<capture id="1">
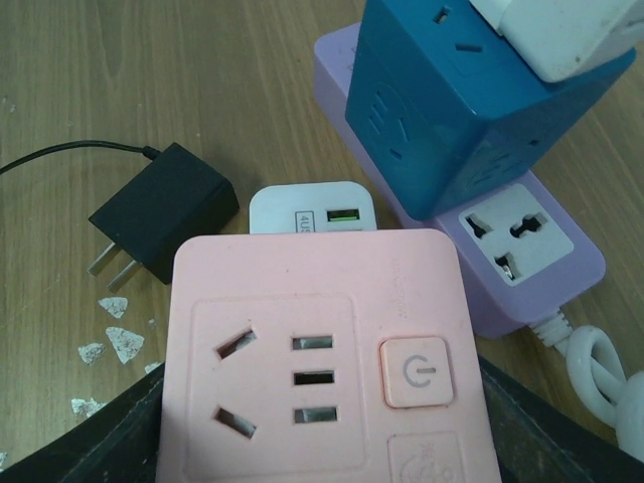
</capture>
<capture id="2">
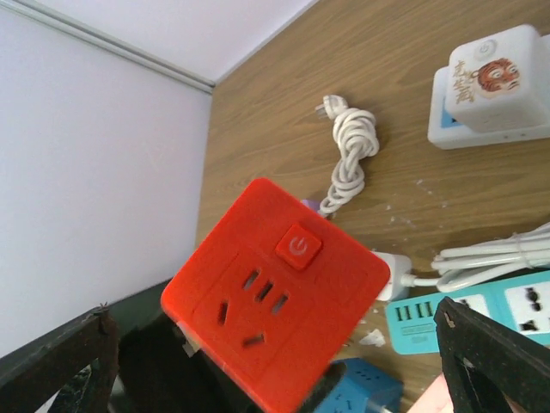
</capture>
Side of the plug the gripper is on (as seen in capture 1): left
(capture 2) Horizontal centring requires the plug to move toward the left.
